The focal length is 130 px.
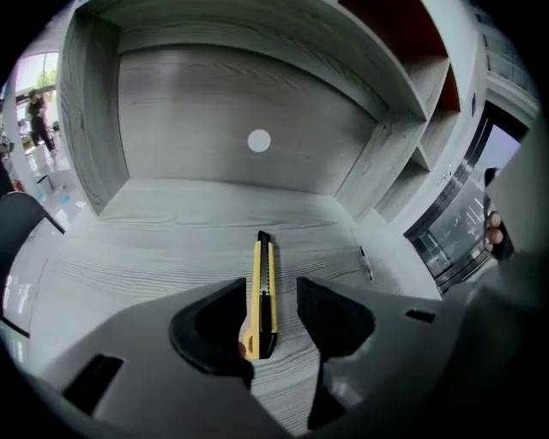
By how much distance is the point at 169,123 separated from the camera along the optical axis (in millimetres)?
176

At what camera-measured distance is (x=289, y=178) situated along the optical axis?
34.7 centimetres

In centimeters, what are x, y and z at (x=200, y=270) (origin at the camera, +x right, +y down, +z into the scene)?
(-9.2, 6.7, 14.5)

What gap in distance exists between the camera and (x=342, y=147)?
306mm

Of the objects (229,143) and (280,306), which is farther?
(229,143)

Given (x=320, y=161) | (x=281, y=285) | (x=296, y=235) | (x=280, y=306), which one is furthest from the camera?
(x=320, y=161)

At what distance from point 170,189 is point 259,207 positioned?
197 millimetres

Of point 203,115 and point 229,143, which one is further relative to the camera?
point 229,143

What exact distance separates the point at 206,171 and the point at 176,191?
0.275ft

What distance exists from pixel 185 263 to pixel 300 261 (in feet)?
0.550

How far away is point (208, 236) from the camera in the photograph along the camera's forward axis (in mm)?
184

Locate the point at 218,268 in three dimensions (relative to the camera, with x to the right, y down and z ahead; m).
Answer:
(-0.071, 0.067, 0.155)

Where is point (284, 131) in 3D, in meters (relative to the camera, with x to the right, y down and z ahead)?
(0.025, -0.190, 0.254)

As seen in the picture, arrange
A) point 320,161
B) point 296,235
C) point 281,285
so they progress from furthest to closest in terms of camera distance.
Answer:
point 320,161
point 296,235
point 281,285

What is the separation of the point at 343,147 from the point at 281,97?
21.1 centimetres

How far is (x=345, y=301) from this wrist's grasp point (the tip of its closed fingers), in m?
0.065

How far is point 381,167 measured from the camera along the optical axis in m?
0.270

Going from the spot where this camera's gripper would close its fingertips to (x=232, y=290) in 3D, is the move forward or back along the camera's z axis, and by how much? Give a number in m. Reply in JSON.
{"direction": "back", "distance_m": 0.037}

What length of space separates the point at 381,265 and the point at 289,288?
252mm

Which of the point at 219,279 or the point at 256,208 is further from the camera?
the point at 256,208

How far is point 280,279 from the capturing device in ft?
0.551

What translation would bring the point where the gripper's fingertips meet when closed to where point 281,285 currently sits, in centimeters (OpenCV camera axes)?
(0.4, 3.8, 5.3)

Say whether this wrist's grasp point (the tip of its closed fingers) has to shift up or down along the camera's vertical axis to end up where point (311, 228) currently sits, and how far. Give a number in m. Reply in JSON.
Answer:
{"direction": "up", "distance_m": 0.030}

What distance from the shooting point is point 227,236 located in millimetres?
195

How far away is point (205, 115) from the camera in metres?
0.192

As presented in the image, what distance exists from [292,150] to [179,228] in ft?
0.948

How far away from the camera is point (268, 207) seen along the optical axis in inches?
10.89
